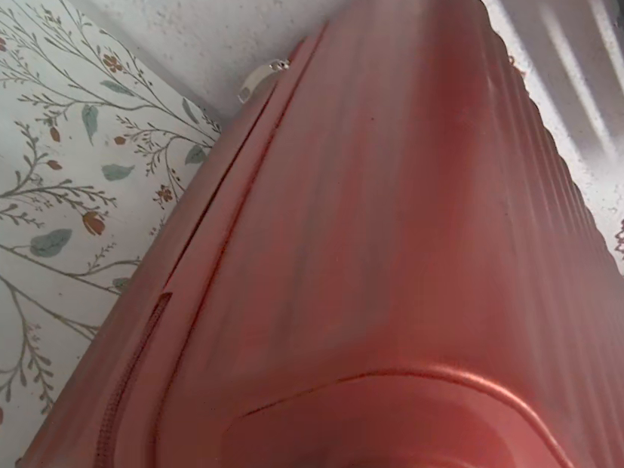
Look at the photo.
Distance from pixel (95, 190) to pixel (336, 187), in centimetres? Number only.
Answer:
22.3
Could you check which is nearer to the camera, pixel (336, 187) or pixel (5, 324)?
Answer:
pixel (336, 187)
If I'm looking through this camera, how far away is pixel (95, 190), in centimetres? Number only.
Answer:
35.0
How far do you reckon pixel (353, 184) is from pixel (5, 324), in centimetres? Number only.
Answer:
20.3
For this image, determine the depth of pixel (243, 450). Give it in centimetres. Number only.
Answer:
12.6
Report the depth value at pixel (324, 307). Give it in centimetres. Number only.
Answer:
13.5
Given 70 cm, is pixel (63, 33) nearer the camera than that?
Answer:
yes
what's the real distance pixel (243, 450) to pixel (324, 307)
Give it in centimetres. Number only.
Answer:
4.0
